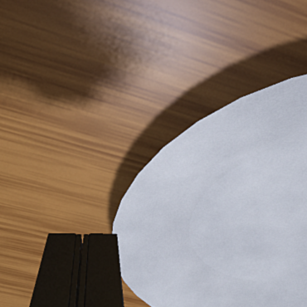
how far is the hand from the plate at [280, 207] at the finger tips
about 0.137 metres
